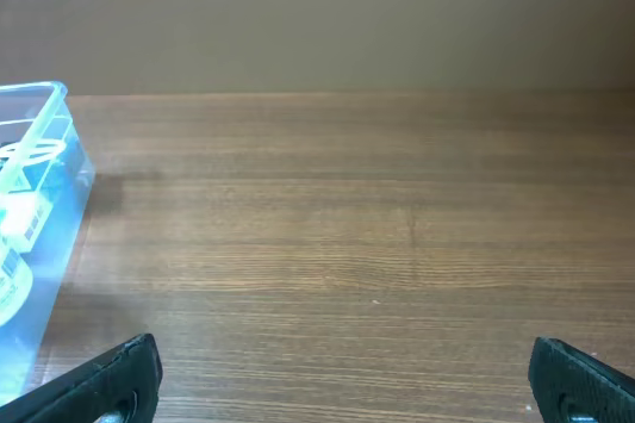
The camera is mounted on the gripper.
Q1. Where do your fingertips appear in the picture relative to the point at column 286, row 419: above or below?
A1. Above.

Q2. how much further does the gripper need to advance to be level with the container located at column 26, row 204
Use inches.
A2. 7.9 in.

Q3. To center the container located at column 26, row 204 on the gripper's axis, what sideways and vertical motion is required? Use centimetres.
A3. Left: 25.7 cm, down: 4.6 cm.

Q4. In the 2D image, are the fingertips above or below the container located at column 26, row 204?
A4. Below.

